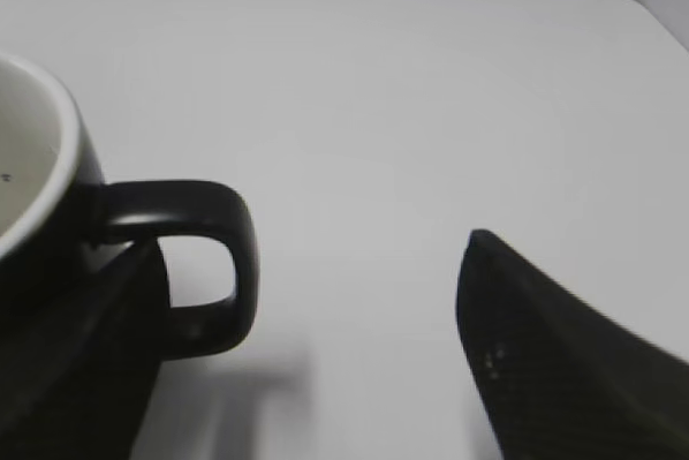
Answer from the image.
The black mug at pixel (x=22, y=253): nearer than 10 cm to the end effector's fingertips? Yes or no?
yes

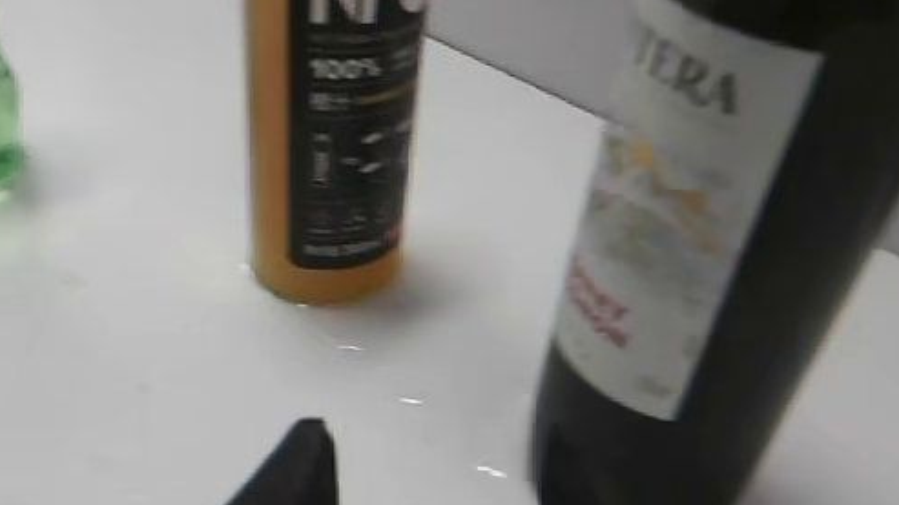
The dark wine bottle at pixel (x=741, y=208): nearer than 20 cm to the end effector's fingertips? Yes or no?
yes

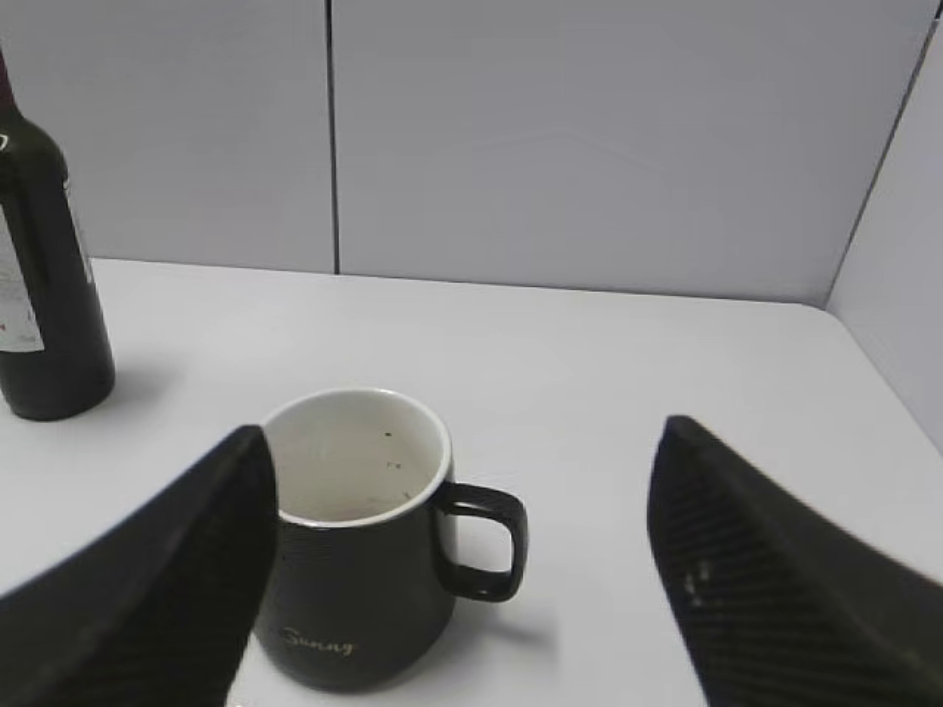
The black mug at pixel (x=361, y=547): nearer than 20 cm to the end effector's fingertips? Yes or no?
yes

